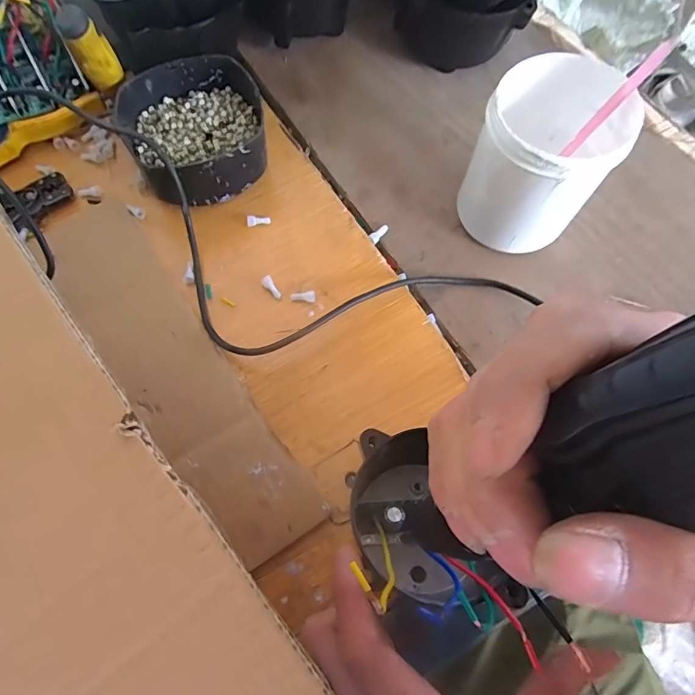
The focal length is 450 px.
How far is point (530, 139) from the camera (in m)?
0.296
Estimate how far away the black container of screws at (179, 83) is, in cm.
39.7
